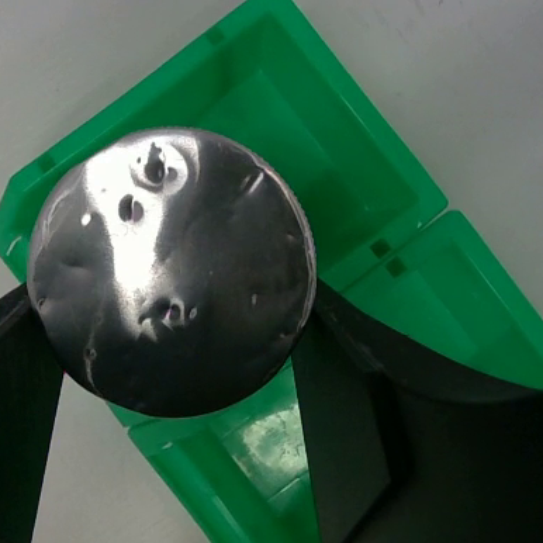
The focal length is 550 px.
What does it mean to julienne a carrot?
Cut it into thin, matchstick-like strips.

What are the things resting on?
They are on a plain, light grey surface.

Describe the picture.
A dented, shiny round metal object is held between black gripper fingers above green plastic trays on a grey surface.

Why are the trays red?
They aren't red; they're green.

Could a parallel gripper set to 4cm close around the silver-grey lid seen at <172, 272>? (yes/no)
No

